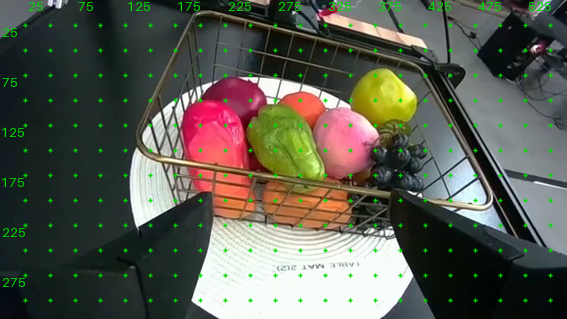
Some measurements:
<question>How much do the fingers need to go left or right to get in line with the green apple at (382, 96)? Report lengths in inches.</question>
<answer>3.9 inches to the right</answer>
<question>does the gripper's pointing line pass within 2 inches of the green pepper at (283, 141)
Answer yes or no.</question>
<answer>Yes</answer>
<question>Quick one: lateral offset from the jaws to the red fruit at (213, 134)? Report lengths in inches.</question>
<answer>2.9 inches to the left</answer>
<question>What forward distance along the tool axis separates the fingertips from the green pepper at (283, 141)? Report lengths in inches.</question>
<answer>6.1 inches</answer>
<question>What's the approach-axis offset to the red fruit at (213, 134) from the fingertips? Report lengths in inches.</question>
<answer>6.3 inches</answer>
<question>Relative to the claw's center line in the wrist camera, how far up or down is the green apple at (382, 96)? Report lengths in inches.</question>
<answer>0.3 inches up</answer>
